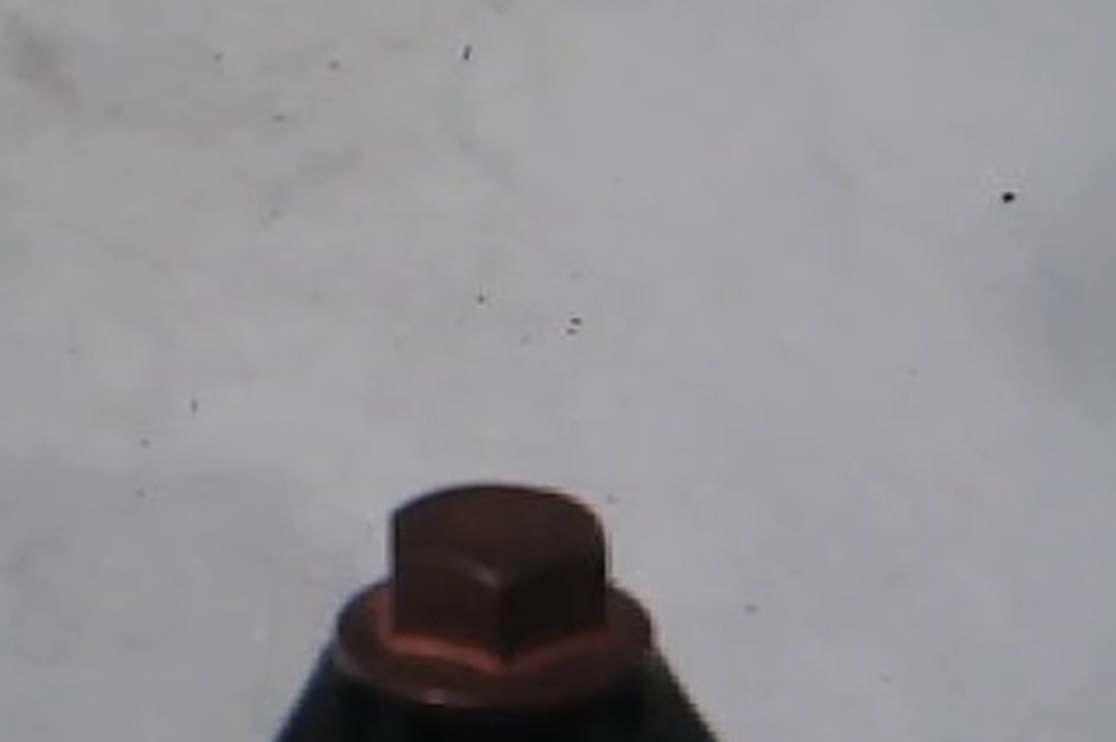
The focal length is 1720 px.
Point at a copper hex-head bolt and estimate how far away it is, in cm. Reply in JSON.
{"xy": [498, 610], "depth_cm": 10.0}
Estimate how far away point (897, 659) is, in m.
0.256
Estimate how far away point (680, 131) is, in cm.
30.9
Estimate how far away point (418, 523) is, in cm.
10.4
